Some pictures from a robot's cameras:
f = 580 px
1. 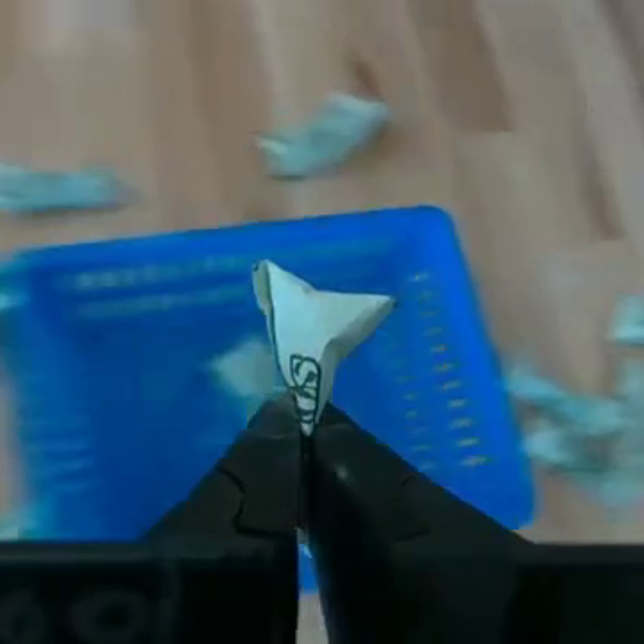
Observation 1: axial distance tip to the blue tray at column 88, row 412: 3.5 inches
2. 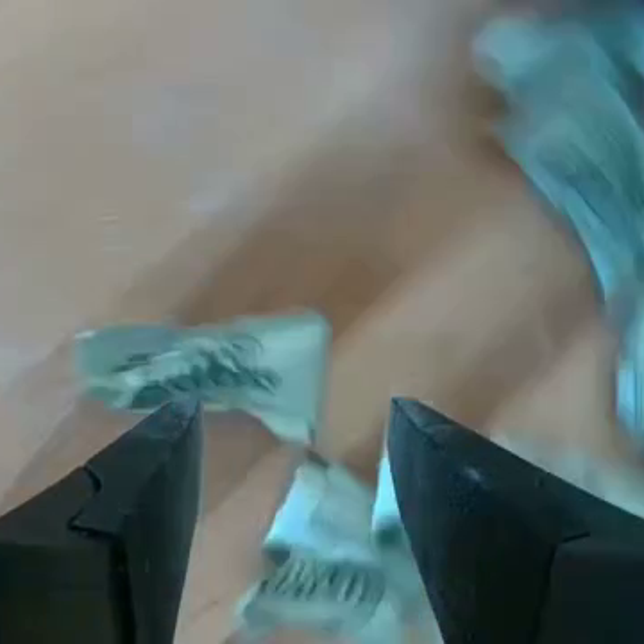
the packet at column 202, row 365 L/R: Left
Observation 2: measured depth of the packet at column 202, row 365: 5.0 inches
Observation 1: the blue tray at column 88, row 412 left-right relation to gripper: Left
